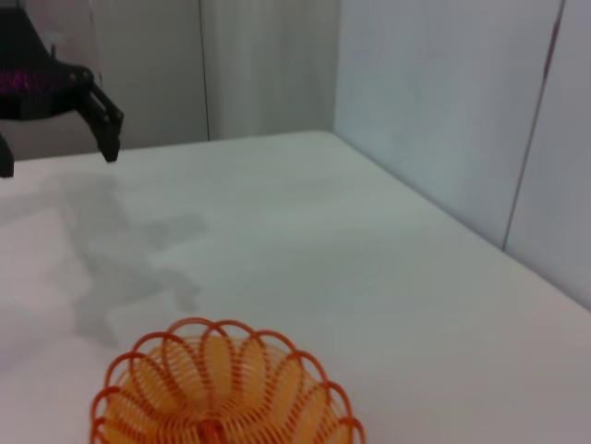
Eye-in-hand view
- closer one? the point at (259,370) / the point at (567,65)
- The point at (259,370).
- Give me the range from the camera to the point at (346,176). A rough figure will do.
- 0.79 meters.
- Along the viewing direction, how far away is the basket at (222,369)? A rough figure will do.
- 0.38 meters.
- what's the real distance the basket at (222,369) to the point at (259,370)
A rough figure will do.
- 0.03 meters.
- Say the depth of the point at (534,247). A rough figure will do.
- 0.59 meters.
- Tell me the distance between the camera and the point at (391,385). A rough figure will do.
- 0.43 meters.
